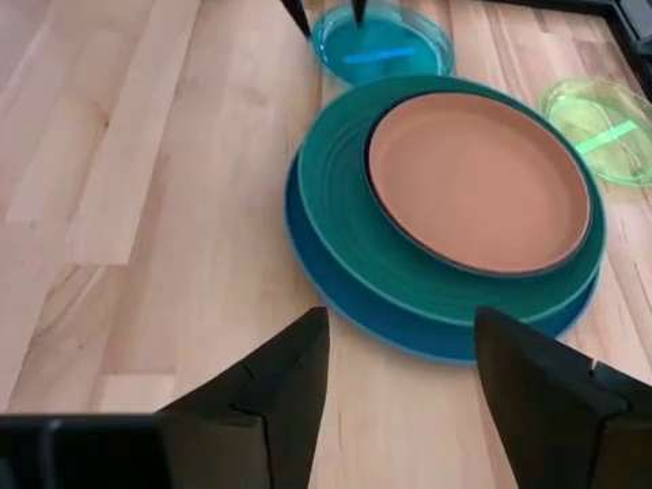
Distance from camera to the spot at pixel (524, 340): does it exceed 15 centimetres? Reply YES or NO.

NO

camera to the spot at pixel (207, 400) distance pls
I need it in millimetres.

about 62 millimetres

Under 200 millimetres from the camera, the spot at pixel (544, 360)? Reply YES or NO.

YES

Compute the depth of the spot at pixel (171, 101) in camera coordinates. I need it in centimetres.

about 41.1 centimetres

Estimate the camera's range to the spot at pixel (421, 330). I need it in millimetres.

about 294 millimetres

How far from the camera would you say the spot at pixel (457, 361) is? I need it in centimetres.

about 28.8 centimetres

